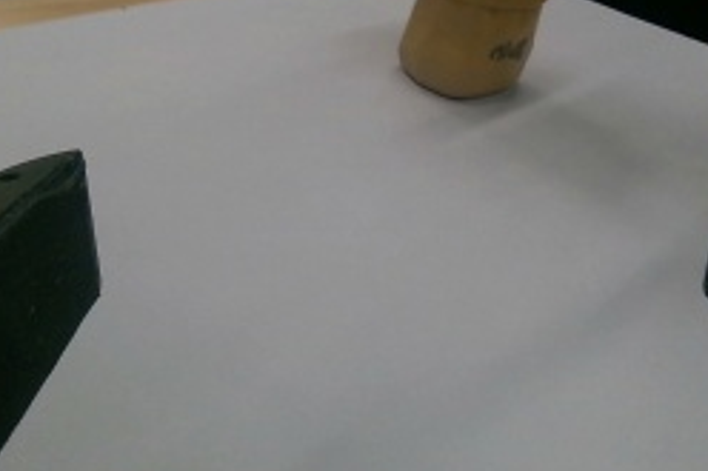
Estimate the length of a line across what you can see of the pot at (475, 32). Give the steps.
Real size ≈ 7.5 cm
Edges: (416, 2), (533, 39)
Apparent size = √((533 − 416)² + (39 − 2)²) = 123 px
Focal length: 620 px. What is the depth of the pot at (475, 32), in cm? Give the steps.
Distance from the camera = focal length × real size ÷ apparent size = 620 × 7.5 ÷ 123 = 37.8 cm
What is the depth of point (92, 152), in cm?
28.9
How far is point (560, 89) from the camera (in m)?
0.415
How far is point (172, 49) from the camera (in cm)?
38.5
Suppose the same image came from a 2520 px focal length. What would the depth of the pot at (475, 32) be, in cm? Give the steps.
Distance from the camera = focal length × real size ÷ apparent size = 2520 × 7.5 ÷ 123 = 153.7 cm
